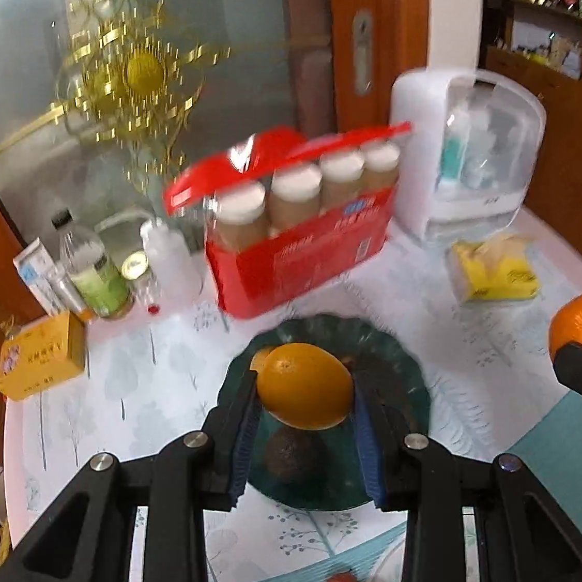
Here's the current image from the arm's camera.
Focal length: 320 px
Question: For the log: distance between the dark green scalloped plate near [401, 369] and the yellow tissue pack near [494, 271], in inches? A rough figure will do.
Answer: Looks like 8 inches.

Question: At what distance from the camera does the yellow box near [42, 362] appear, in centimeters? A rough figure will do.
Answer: 35 centimeters or so.

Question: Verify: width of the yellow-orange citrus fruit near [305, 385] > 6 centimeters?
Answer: nope

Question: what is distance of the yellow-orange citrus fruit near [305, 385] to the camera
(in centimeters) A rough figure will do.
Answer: That's 10 centimeters.

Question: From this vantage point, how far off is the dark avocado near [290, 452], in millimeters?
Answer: Depth: 271 millimeters.

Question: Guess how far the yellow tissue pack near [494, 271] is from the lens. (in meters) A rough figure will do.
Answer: The depth is 0.39 meters.

